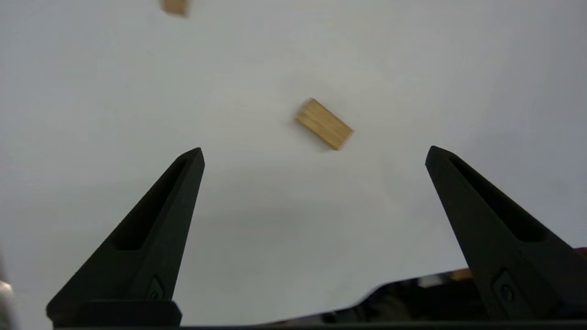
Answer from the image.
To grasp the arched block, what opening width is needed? 31 mm
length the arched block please 64 mm
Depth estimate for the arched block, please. 328 mm
